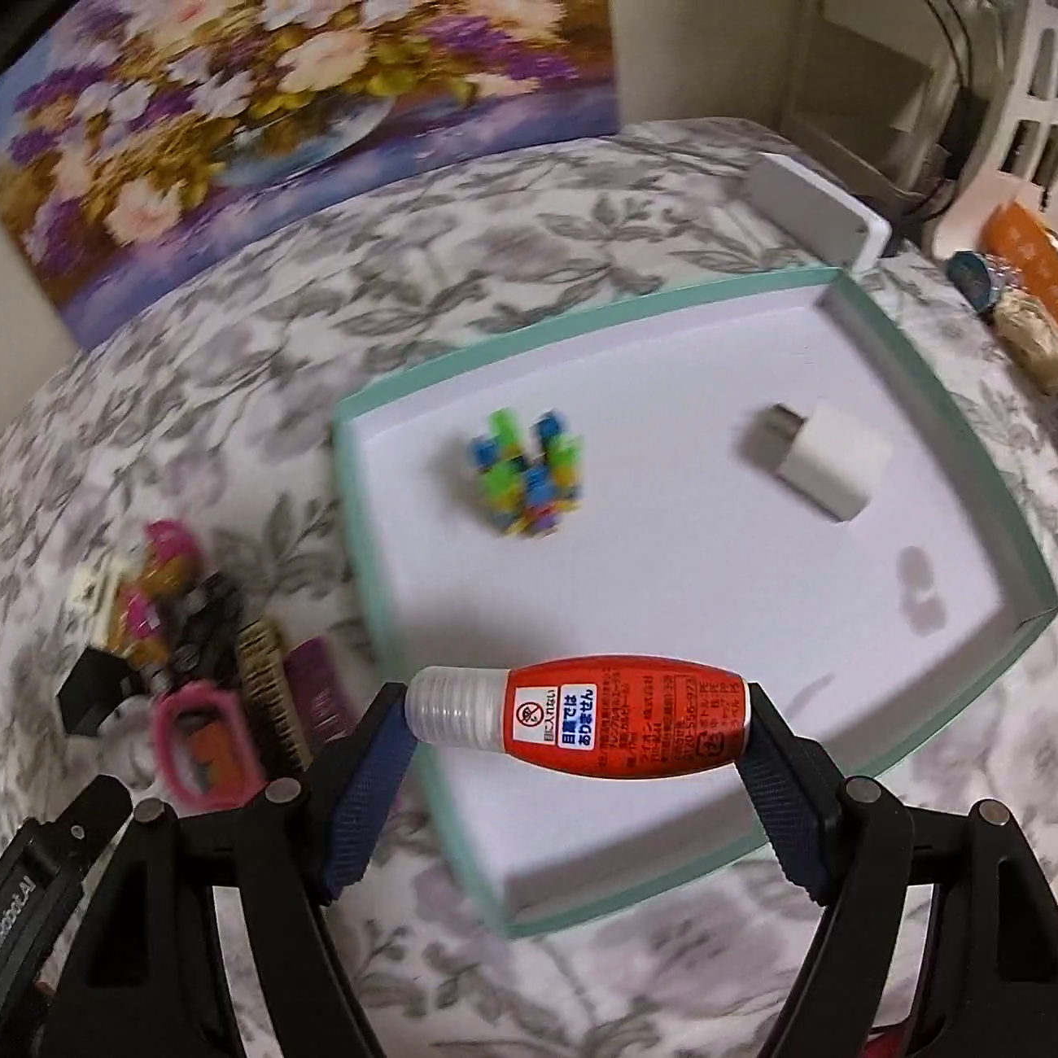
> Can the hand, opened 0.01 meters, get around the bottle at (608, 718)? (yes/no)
No
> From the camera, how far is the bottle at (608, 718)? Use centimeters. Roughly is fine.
10 centimeters
